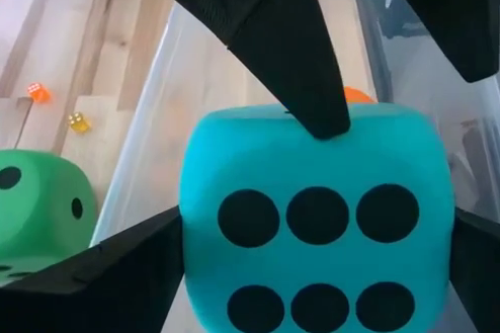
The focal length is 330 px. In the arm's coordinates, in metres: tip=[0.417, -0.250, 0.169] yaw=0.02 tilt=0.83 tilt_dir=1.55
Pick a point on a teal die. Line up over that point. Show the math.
Teal die: at (318, 225)
Going straight down, the gripper lands at: (314, 214)
Offset right in the image: about -0.001 m
Offset up in the image: about -0.008 m
Image right, in the arm's axes = (cos(yaw), sin(yaw)) = (cos(0.02), sin(0.02)) = (1.000, 0.020)
Image up, in the arm's axes = (-sin(yaw), cos(yaw)) = (-0.020, 1.000)
Move = offset right * image right + offset up * image up = -0.001 * (1.000, 0.020) + (-0.008) * (-0.020, 1.000) = (-0.001, -0.008) m
Target = tip + move = (0.417, -0.250) + (-0.001, -0.008) = (0.416, -0.258) m
Distance to move = sqrt((-0.001)^2 + (-0.008)^2) = 0.008 m
Lined up to begin with (within 0.02 m)? 0.008 < 0.02, so yes
